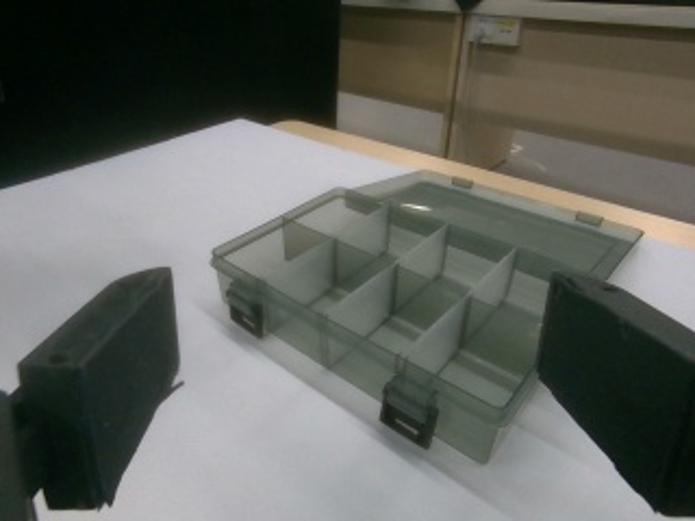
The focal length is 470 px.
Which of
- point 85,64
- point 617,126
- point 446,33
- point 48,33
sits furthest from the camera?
point 446,33

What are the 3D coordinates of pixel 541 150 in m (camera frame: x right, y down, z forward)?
(0.936, -0.532, 2.351)

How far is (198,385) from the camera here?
0.840 feet

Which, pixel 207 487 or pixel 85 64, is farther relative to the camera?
pixel 85 64

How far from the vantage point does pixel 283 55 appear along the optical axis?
962mm

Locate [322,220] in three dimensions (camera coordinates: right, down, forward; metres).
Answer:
(-0.020, -0.032, 0.372)

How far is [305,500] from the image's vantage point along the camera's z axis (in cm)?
20.4

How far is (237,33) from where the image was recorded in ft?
2.768

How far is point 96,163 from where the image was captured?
1.738ft

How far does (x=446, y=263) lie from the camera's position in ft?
1.131

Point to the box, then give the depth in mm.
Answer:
(398, 294), 295 mm

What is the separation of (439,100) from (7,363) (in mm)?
1909

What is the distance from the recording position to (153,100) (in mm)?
753

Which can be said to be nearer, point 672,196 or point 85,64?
point 85,64

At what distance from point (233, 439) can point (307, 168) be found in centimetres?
35.0

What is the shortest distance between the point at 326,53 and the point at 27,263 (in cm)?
89.4

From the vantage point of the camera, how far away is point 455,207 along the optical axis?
43.3cm

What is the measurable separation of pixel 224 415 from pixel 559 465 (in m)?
0.161
